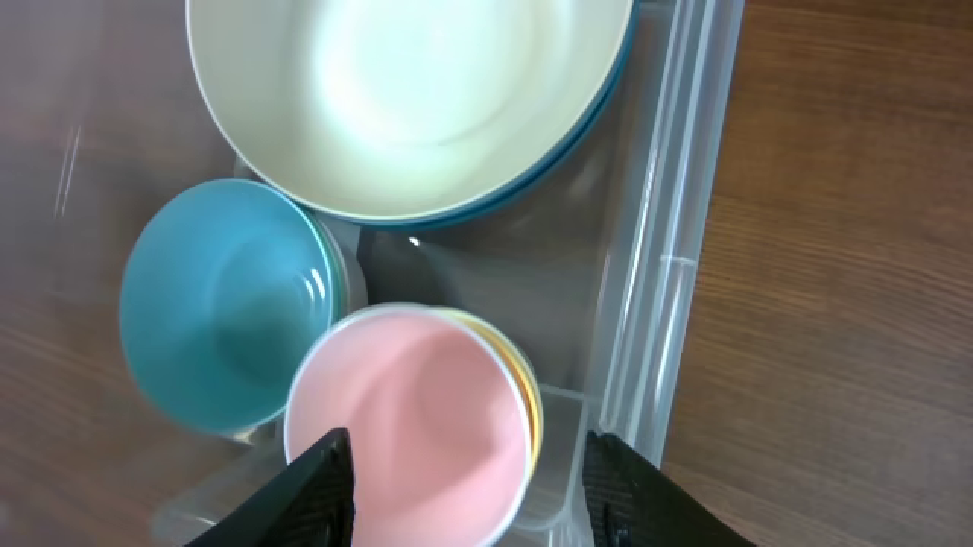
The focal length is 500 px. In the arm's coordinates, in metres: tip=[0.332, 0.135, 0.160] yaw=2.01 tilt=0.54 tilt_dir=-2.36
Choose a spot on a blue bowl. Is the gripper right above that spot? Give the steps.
Blue bowl: at (231, 283)
Where the gripper would land: (548, 362)
Error right in the image ≈ -0.172 m
Error up in the image ≈ 0.041 m
Image right, in the arm's axes = (cos(yaw), sin(yaw)) = (cos(2.01), sin(2.01)) = (-0.425, 0.905)
Image up, in the arm's axes = (-sin(yaw), cos(yaw)) = (-0.905, -0.425)
Move = error right × image right + error up × image up = -0.172 × (-0.425, 0.905) + 0.041 × (-0.905, -0.425) = (0.036, -0.173) m
Target = tip + move = (0.332, 0.135) + (0.036, -0.173) = (0.368, -0.038) m
Length of the move = √(0.036² + (-0.173)²) = 0.177 m
Lined up (within 0.02 m)? 0.177 ≥ 0.02, so no
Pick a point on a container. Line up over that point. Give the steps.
Container: at (569, 266)
Where the gripper would land: (548, 362)
Error right in the image ≈ 0.012 m
Error up in the image ≈ 0.051 m
Image right, in the arm's axes = (cos(yaw), sin(yaw)) = (cos(2.01), sin(2.01)) = (-0.425, 0.905)
Image up, in the arm's axes = (-sin(yaw), cos(yaw)) = (-0.905, -0.425)
Move = error right × image right + error up × image up = 0.012 × (-0.425, 0.905) + 0.051 × (-0.905, -0.425) = (-0.051, -0.011) m
Target = tip + move = (0.332, 0.135) + (-0.051, -0.011) = (0.281, 0.124) m
Length of the move = √((-0.051)² + (-0.011)²) = 0.052 m
Lined up already (within 0.02 m)? 0.052 ≥ 0.02, so no
